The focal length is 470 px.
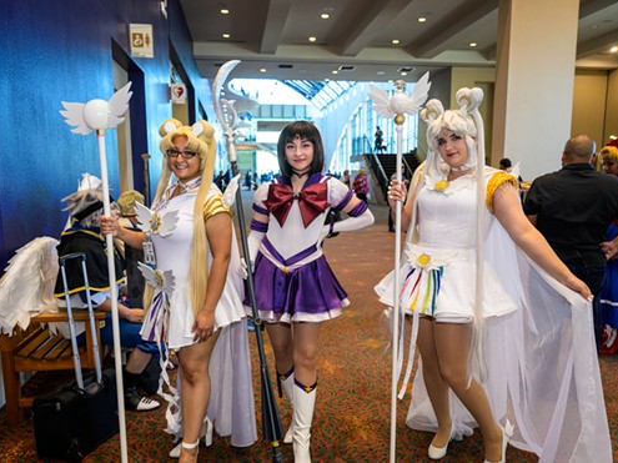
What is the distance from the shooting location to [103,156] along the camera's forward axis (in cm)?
173

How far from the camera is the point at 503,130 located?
721 cm

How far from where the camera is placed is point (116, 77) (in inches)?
226

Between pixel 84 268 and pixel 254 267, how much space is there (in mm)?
855

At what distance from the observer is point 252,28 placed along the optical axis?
1163cm

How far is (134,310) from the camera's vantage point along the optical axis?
2669mm

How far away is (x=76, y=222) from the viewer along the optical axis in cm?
262

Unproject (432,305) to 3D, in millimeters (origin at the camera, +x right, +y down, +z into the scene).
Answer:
(509, 303, 1945)

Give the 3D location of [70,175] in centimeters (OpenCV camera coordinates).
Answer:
(-188, -44, 374)

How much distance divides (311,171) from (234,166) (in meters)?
0.35

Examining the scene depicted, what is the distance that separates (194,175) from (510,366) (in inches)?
63.9

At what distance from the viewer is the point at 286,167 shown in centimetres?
218

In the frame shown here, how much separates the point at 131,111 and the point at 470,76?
465 inches

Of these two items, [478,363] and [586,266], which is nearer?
[478,363]

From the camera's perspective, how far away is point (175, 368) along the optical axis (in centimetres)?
306

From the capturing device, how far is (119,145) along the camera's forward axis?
621 centimetres

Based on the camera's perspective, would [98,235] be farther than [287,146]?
Yes

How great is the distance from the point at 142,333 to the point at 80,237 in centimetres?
81

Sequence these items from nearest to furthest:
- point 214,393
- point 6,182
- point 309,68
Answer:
1. point 214,393
2. point 6,182
3. point 309,68

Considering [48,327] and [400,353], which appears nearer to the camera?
[400,353]

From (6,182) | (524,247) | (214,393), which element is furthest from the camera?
(6,182)

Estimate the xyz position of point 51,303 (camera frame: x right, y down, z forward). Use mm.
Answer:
(-1443, 406, 2664)

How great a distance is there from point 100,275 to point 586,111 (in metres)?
18.4
